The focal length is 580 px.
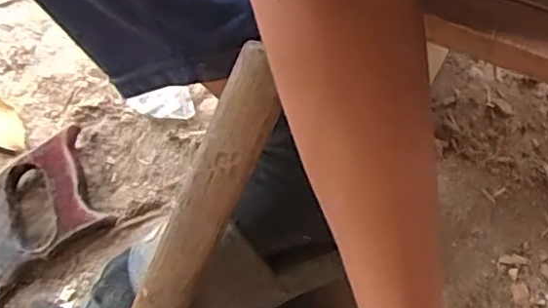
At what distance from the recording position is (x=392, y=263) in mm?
251

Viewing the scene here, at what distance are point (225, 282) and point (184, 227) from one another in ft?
0.222

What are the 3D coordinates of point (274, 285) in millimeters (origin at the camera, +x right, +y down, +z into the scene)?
(3, 95, 429)

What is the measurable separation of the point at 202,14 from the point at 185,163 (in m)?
0.202

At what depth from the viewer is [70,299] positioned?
0.531 m

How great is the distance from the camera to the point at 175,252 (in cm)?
37.1

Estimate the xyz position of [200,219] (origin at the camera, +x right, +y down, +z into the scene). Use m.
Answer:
(-0.041, 0.040, 0.367)

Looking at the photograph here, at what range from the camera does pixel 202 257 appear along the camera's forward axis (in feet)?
1.230

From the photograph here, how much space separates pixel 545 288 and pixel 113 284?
31.5cm

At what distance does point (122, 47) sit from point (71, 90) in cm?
20.6

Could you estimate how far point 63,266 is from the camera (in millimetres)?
541

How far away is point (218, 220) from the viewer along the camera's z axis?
37.0 centimetres

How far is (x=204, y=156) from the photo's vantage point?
1.177 feet

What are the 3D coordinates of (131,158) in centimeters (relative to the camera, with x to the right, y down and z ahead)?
(-12.3, 0.4, 56.5)

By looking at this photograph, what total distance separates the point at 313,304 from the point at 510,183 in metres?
0.194

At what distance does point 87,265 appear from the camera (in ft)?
1.759

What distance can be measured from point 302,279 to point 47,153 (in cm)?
25.9

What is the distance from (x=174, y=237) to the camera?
370mm
